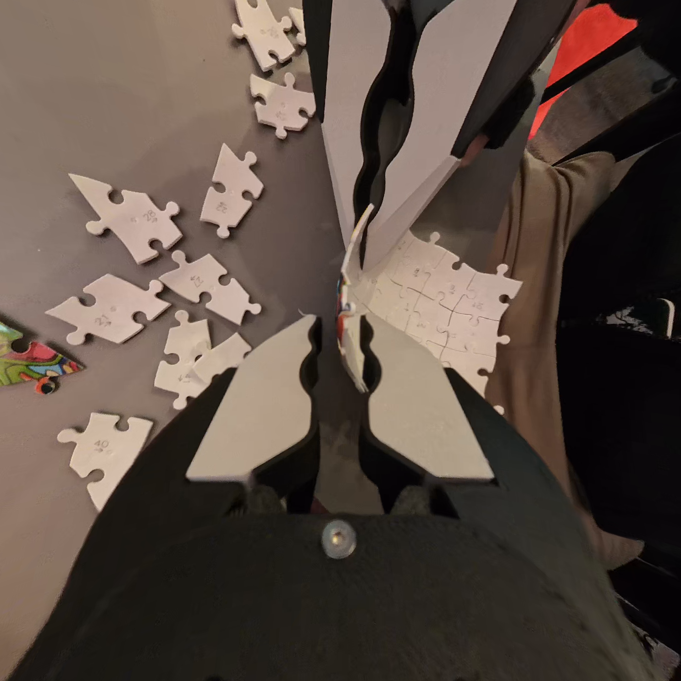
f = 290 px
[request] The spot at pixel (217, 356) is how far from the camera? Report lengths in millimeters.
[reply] 141mm
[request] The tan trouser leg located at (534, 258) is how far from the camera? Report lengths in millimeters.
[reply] 280mm
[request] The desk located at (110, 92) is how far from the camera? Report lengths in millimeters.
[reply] 126mm
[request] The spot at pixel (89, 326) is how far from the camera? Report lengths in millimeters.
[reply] 122mm
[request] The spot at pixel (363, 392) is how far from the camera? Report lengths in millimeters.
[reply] 176mm
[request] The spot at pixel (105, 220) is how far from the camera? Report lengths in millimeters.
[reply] 124mm
